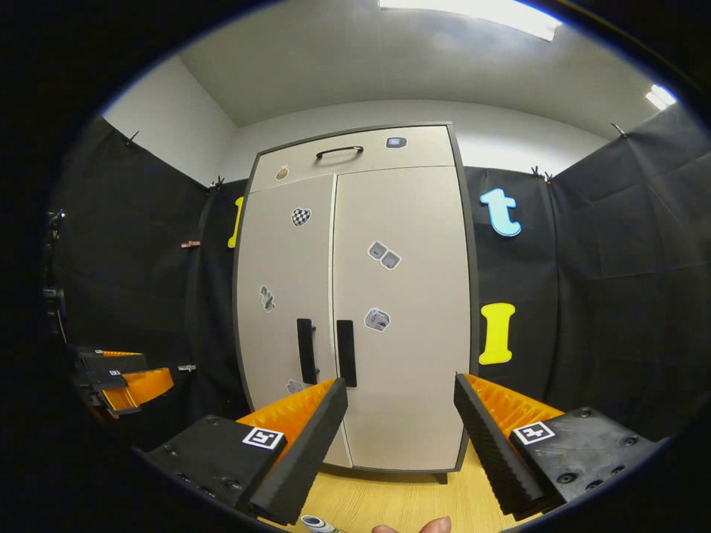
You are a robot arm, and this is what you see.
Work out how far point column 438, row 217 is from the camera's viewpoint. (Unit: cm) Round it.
~41 centimeters
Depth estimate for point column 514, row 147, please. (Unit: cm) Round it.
~110 centimeters
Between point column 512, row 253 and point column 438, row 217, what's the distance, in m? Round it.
~0.78 meters
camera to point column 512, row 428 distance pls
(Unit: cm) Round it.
~6 centimeters
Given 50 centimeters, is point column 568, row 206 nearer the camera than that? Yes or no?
no
